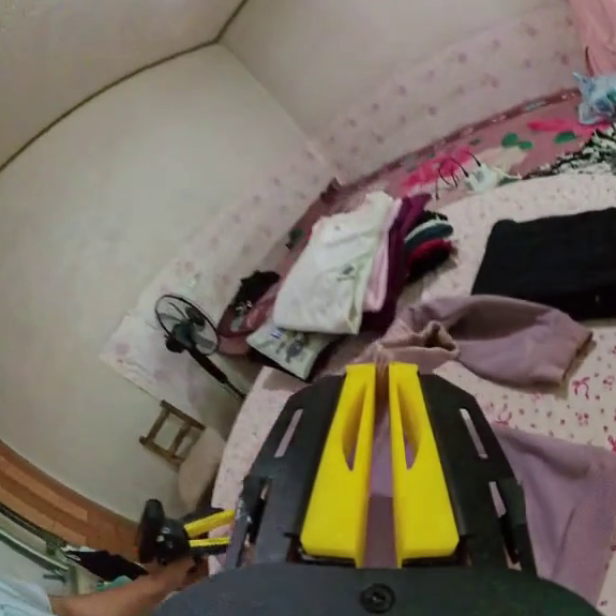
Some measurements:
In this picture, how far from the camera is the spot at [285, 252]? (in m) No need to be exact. 2.6 m.
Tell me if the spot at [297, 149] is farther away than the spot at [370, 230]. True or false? True.
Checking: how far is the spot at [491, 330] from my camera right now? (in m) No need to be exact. 0.4 m.
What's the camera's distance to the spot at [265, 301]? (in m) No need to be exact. 1.9 m.
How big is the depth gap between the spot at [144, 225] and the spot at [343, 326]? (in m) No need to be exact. 1.4 m.
